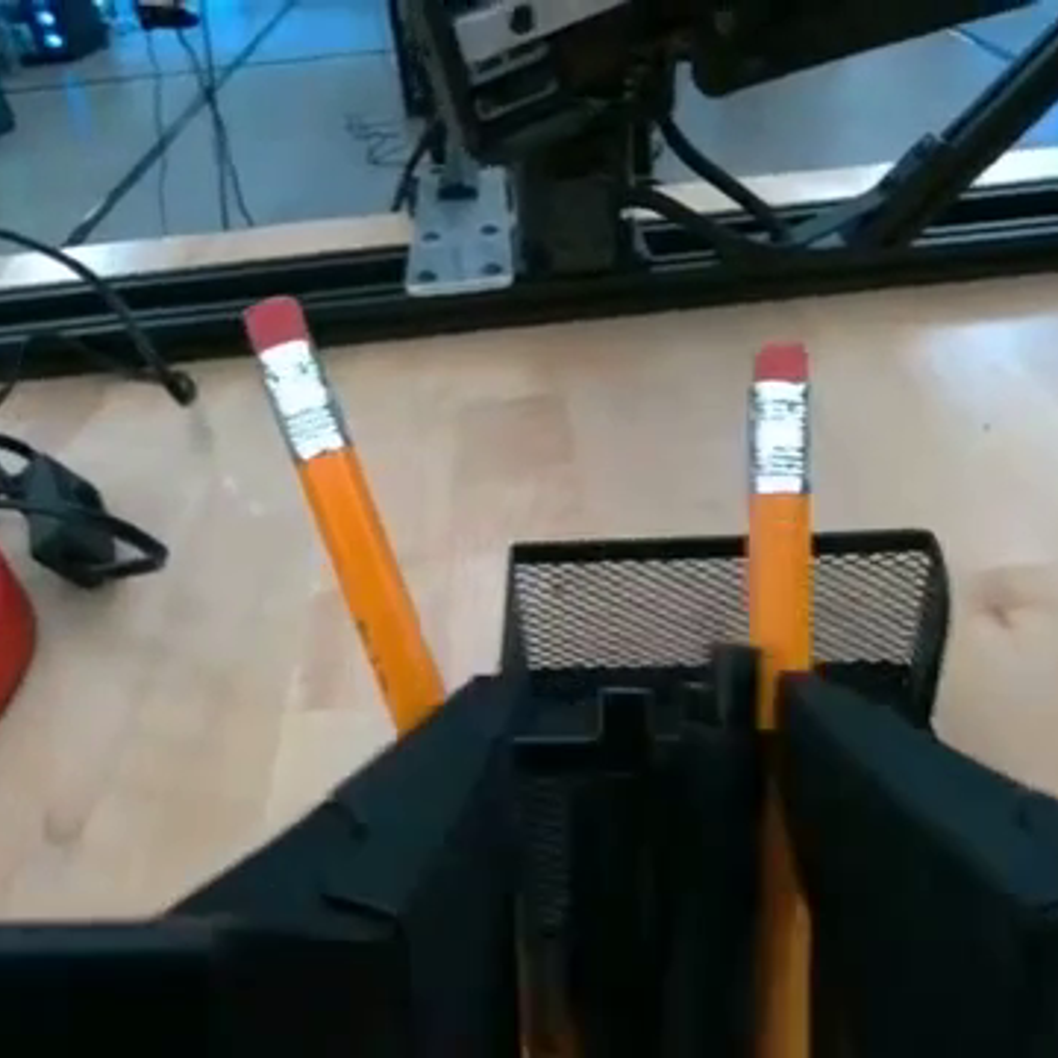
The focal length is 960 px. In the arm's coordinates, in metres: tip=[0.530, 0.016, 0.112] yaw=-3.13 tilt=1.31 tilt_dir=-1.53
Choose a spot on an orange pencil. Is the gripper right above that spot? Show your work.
Orange pencil: pixel (780, 633)
Spot straight below the gripper: (634, 730)
Gap right in the picture: about 0.018 m
Gap up in the picture: about 0.007 m
Picture right, in the arm's axes = (cos(yaw), sin(yaw)) = (cos(-3.13), sin(-3.13)) = (-1.000, -0.012)
Picture up, in the arm's axes = (-sin(yaw), cos(yaw)) = (0.012, -1.000)
Move = gap right * picture right + gap up * picture up = 0.018 * (-1.000, -0.012) + 0.007 * (0.012, -1.000) = (-0.018, -0.007) m
Target = tip + move = (0.530, 0.016) + (-0.018, -0.007) = (0.512, 0.009) m
Length of the move = sqrt((-0.018)^2 + (-0.007)^2) = 0.019 m
Lined up (within 0.02 m)? 0.019 < 0.02, so yes
